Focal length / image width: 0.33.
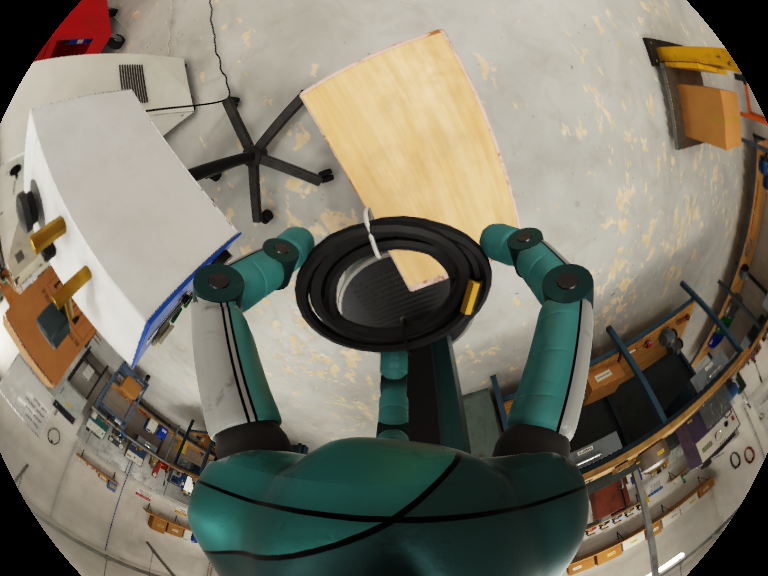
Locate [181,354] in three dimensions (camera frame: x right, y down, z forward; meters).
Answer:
(-1.808, 0.594, 1.684)

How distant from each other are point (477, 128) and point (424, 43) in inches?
6.97

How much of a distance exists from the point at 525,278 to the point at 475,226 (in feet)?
1.335

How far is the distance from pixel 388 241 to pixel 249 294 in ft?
0.224

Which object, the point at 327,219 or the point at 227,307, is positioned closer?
the point at 227,307

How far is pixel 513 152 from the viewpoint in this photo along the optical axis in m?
0.785

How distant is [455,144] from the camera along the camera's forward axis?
372 millimetres

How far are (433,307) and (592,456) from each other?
1.249 m

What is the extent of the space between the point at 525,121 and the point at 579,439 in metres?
2.204

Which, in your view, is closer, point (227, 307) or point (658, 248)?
point (227, 307)

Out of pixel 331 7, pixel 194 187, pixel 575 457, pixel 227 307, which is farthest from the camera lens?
pixel 575 457

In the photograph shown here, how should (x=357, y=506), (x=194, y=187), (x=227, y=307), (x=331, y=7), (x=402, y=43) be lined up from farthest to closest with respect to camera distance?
1. (x=331, y=7)
2. (x=194, y=187)
3. (x=402, y=43)
4. (x=227, y=307)
5. (x=357, y=506)

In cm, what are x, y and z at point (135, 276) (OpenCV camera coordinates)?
(-30.0, -1.4, 19.8)

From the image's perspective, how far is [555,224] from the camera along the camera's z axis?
93.4cm

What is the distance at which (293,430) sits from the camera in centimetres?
230.8

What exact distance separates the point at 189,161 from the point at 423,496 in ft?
4.412

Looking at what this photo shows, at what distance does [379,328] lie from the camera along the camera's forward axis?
0.153m

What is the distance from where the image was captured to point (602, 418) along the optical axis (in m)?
1.317

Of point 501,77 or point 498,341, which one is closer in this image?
point 501,77

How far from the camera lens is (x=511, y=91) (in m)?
0.644

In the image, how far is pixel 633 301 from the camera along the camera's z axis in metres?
1.153

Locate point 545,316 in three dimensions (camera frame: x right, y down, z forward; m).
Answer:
(0.048, 0.008, 0.064)

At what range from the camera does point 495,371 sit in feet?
5.037
